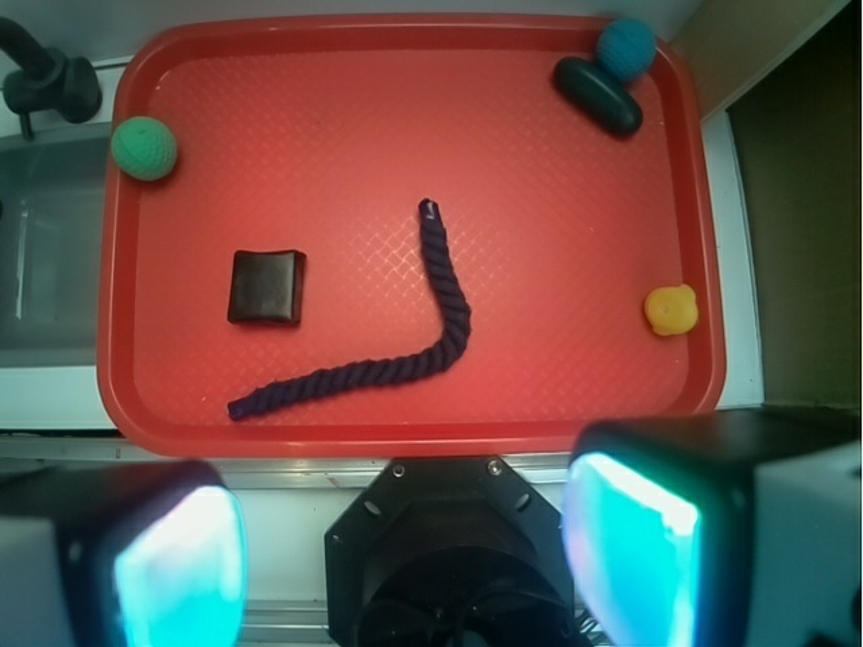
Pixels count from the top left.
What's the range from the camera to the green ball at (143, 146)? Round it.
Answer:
Roughly 0.27 m.
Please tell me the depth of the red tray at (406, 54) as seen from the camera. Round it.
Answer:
Roughly 0.31 m.
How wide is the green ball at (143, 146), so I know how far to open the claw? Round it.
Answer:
Roughly 0.04 m.
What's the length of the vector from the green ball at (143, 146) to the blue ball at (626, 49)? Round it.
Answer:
Roughly 0.33 m.
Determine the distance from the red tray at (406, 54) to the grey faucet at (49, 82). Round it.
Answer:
Roughly 0.25 m.
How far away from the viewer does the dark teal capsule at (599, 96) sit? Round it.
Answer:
Roughly 0.30 m.
